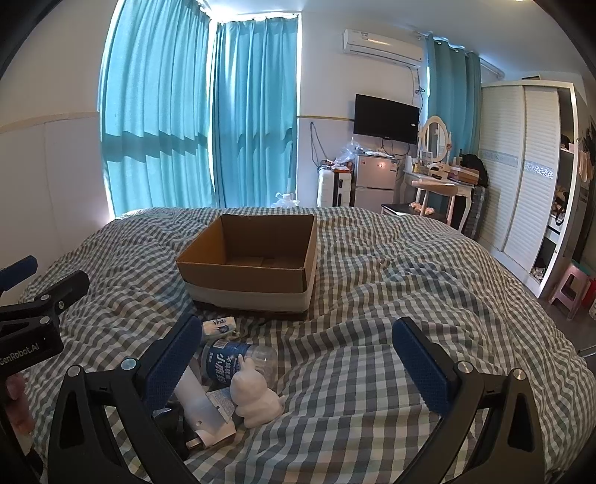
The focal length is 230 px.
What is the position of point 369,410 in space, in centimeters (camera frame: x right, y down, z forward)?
(6.1, 13.5, 15.3)

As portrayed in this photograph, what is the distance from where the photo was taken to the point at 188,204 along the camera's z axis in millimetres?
1812

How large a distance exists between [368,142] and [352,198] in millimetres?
676

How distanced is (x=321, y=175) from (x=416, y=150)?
1191 millimetres

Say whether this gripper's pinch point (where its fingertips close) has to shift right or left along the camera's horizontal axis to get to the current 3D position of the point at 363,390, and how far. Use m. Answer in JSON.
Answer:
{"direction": "right", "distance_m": 0.058}

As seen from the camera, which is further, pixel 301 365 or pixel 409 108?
pixel 409 108

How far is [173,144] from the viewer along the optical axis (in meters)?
1.410

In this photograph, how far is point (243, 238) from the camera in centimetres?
51.9

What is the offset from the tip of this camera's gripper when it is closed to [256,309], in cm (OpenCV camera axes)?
(-7.0, 6.2, 24.2)

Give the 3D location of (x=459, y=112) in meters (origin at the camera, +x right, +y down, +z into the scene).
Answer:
(1.911, -1.630, 1.844)

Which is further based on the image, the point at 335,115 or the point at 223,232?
the point at 335,115

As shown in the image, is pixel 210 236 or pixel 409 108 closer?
pixel 210 236

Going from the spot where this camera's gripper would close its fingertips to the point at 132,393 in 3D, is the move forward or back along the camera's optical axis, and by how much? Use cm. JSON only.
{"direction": "back", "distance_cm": 8.5}

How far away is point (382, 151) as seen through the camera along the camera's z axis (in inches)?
84.24

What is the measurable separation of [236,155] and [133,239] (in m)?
2.065

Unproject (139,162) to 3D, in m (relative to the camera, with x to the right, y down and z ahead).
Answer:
(-0.960, -0.531, 1.078)

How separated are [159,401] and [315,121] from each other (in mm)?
2458

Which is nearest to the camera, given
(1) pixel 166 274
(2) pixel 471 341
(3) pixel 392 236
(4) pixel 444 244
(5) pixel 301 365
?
(2) pixel 471 341

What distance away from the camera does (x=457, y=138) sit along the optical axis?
6.526 ft

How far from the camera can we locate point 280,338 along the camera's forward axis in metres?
0.329

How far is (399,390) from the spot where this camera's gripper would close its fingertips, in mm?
129

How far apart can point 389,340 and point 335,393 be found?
0.340ft

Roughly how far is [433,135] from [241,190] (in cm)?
226.9

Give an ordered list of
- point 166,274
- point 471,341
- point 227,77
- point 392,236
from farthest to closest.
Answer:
1. point 227,77
2. point 392,236
3. point 166,274
4. point 471,341

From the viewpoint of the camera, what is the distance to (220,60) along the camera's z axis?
5.707 feet

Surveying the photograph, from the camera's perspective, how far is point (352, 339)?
11.11 inches

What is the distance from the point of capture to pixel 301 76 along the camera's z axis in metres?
1.865
